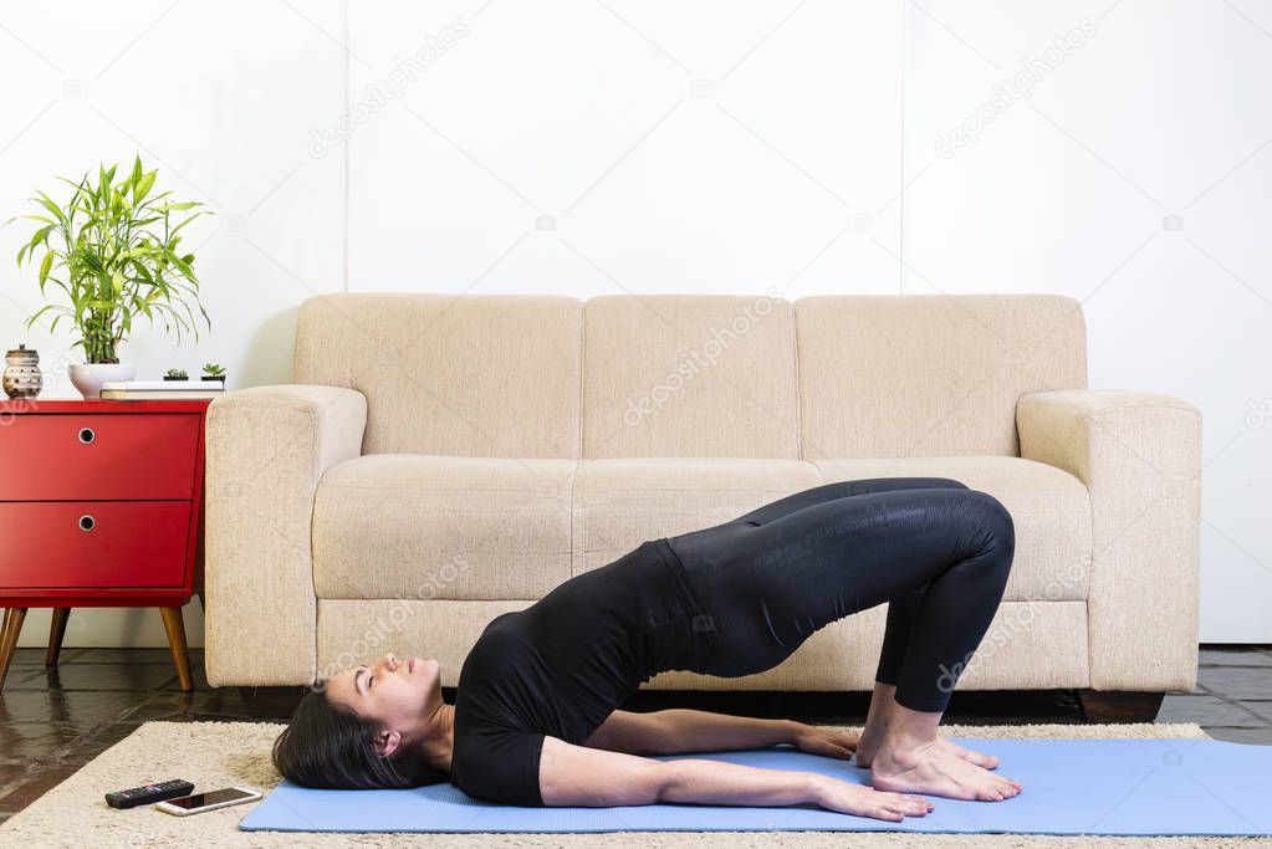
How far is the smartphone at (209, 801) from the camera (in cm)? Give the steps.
Edges: (158, 811), (259, 791)
Actual size across the line of sight: about 17.0 cm
Size in pixels = sqrt((259 - 158)^2 + (811 - 791)^2) = 103 px
Focal length: about 1160 px
Depth = focal length * actual size / size in pixels = 1160 * 17.0 / 103 = 191.5 cm
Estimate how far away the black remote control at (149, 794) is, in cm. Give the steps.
Edges: (106, 803), (193, 784)
Actual size across the line of sight: about 14.9 cm
Size in pixels = sqrt((193 - 106)^2 + (803 - 784)^2) = 89 px
Depth = focal length * actual size / size in pixels = 1160 * 14.9 / 89 = 194.2 cm
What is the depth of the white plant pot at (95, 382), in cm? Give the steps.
Edges: (68, 376), (134, 376)
Actual size across the line of sight: about 17.2 cm
Size in pixels = 134 - 68 = 66 px
Depth = focal length * actual size / size in pixels = 1160 * 17.2 / 66 = 302.3 cm
